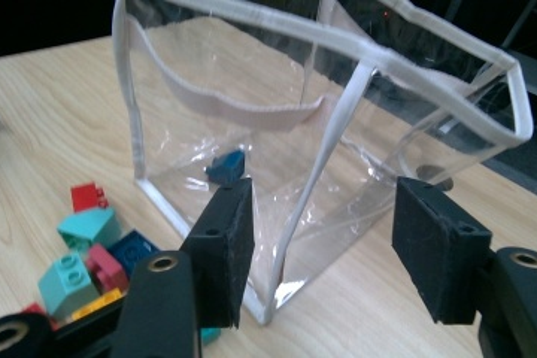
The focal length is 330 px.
Based on the photo, is the blue block @ (69, 291) too wide to grip with fingers that open to 5.5 cm? Yes or no? -> No
From the red block @ (106, 270), in which camera directions and by how much does the teal brick @ (90, 227) lie? Left/right, up/down, forward/back please. -> Left 2.7 cm, then up 2.9 cm, then forward 2.2 cm
What is the camera-frame offset (left/right, up/down, forward/back) of the red block @ (106, 270) relative to the blue block @ (69, 291)? -> Right 2.0 cm, then up 1.2 cm, then forward 1.1 cm
